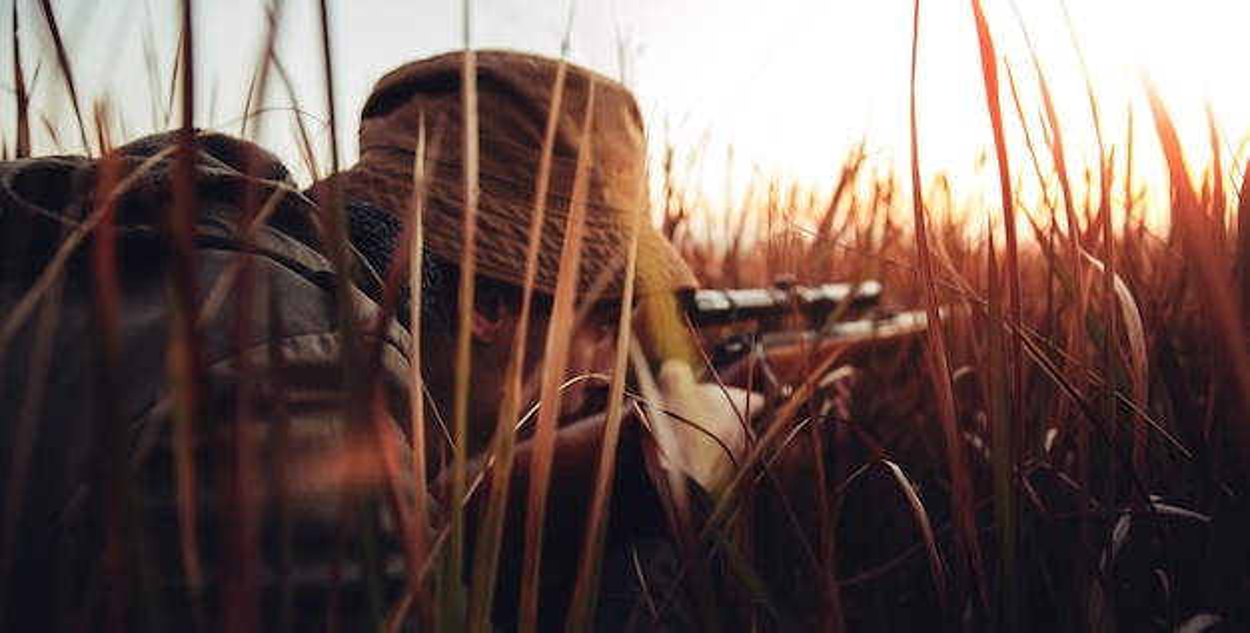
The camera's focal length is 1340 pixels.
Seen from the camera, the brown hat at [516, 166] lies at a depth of 1079 millimetres.
